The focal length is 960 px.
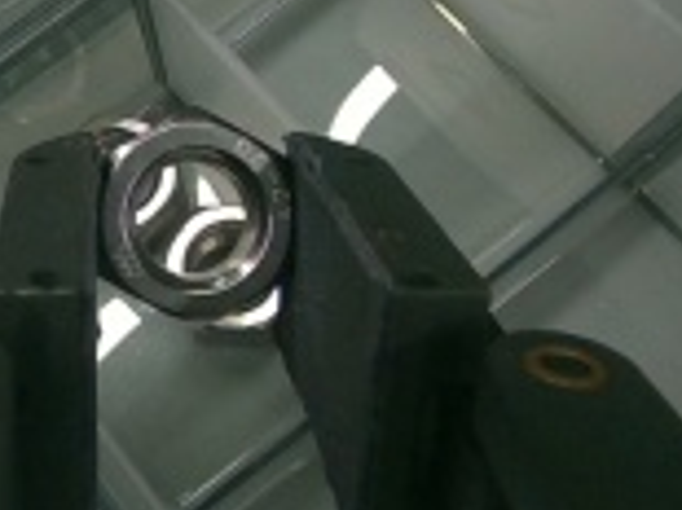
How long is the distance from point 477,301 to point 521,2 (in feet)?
0.329

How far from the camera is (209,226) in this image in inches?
3.62

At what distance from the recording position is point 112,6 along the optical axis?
0.451 ft

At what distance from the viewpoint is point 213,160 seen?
3.57 inches

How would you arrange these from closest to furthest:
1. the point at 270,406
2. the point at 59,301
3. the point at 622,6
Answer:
the point at 59,301
the point at 622,6
the point at 270,406

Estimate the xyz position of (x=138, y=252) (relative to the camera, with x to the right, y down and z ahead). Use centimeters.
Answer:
(-1.9, 0.0, 9.0)

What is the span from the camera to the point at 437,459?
0.238ft

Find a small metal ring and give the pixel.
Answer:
(191, 222)

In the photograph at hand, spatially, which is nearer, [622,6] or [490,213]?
[622,6]

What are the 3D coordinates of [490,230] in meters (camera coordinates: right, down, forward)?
(0.024, -0.004, 0.171)

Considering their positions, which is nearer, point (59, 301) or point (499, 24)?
point (59, 301)

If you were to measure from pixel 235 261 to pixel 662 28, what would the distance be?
2.94 inches

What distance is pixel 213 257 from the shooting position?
9.3 cm

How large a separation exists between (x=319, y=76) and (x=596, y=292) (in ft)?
0.190

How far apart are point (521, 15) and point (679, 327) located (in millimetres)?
56

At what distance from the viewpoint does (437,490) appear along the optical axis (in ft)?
0.240

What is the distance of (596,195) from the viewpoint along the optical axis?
171 millimetres

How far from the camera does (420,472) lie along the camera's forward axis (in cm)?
7.3
